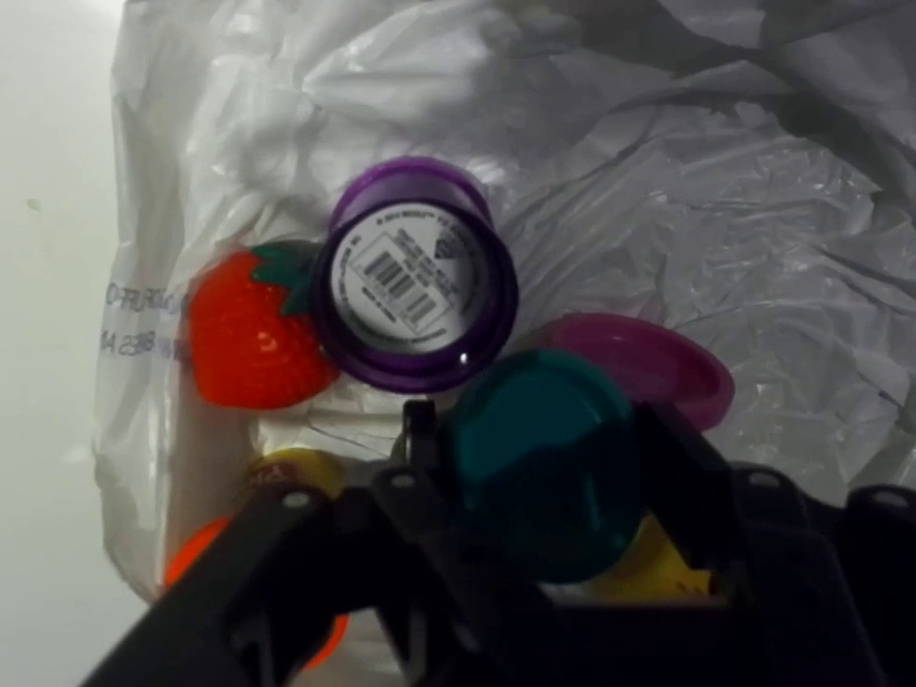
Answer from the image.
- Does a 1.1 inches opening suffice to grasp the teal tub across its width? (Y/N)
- N
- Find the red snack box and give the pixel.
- no red snack box in view
